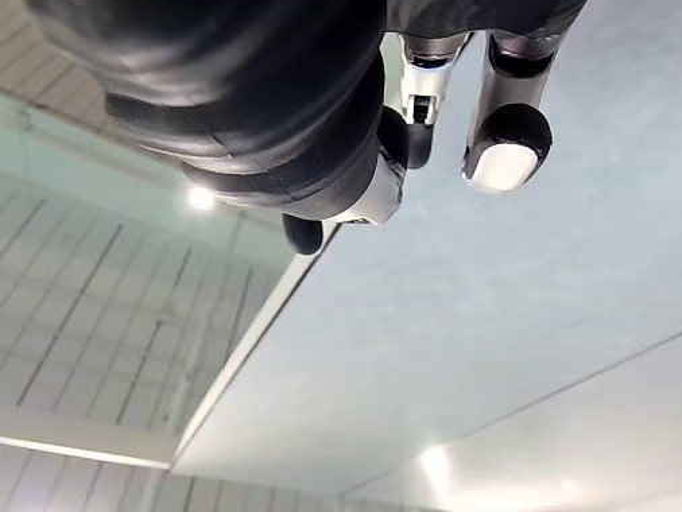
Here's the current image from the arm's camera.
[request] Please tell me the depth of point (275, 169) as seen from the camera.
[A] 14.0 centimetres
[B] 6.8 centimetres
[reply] [B] 6.8 centimetres
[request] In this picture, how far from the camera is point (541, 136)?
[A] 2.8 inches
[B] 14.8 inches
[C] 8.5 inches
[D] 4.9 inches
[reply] [D] 4.9 inches
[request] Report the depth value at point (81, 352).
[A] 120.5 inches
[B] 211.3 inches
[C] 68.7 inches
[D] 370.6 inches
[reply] [C] 68.7 inches
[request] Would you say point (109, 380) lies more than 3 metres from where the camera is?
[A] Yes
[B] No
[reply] [B] No
